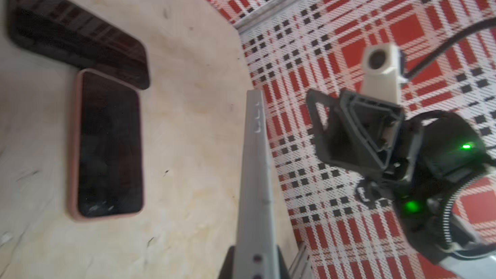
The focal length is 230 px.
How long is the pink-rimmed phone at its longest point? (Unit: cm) ~14.7 cm
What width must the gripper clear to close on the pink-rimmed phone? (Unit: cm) ~7.1 cm
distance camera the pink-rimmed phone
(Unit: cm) ~23.0 cm
